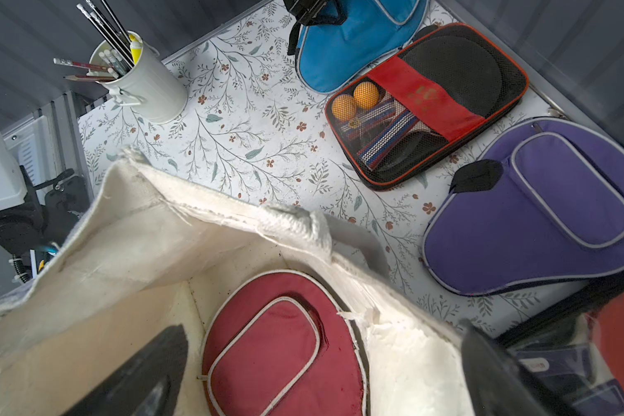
Are my fingertips within 50 cm of the red-black pack located at column 402, row 117? Answer yes or no.
yes
